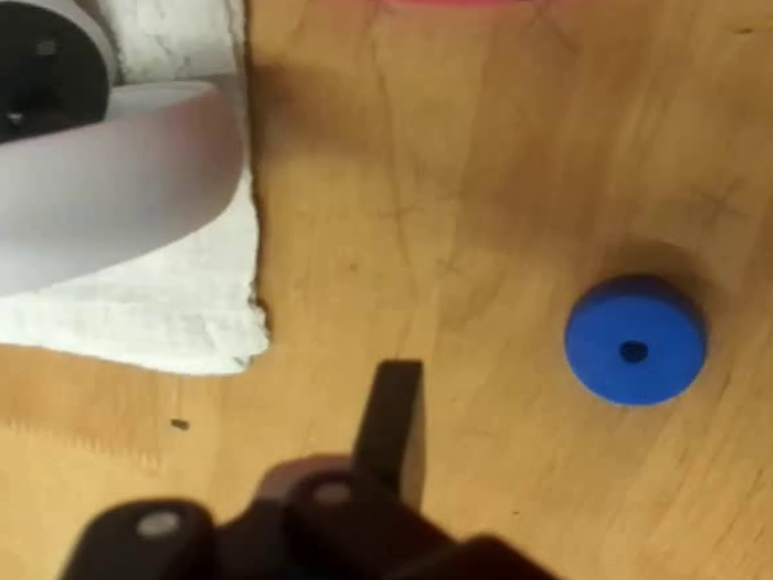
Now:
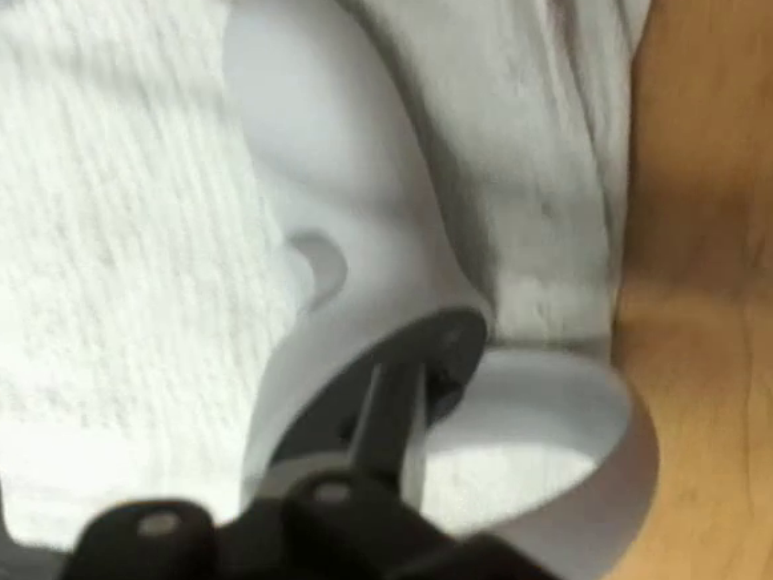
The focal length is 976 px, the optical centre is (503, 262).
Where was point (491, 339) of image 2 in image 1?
[118, 77]
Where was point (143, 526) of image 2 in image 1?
on the gripper
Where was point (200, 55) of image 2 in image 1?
out of view
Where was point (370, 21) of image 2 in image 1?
out of view
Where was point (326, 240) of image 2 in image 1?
out of view
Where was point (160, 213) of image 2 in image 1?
out of view
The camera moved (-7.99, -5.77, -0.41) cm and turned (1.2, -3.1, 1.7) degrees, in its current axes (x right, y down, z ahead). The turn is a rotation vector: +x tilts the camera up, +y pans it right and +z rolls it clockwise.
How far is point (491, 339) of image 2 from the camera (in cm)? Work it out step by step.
Match in image 1: (118, 77)
Lens distortion: small
With the camera's turn undone = (118, 77) rotated by (-1.2, 3.1, -1.7) degrees = (174, 112)
Disparity in x = 174 - 491 = -317 px
Pixels from centre = 174 - 503 = -329 px
Depth = (focal length * move right - pixels from centre * move ahead) / disparity = (976 * (-7.99) - (-329) * (-0.41)) / (-317) = (-7798.24 - 134.89) / (-317) = -7933.13 / (-317) = 25.0 cm
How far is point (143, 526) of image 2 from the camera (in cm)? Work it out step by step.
Match in image 1: it moves with the camera, so can't triangulate
Estimated depth ~ 10.6 cm
